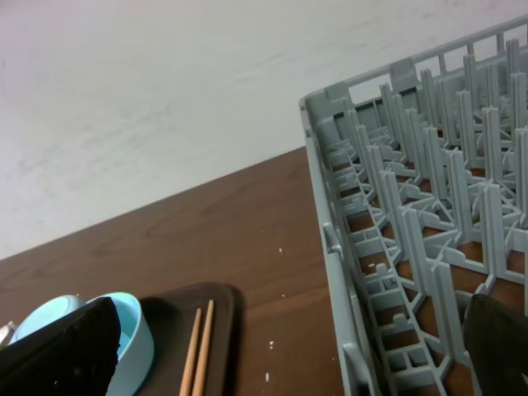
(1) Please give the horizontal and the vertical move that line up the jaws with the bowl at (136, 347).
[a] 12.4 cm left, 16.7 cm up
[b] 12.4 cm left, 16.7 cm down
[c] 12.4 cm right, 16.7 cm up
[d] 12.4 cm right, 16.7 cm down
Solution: b
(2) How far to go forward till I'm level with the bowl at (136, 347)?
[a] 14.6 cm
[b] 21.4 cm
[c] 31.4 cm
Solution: a
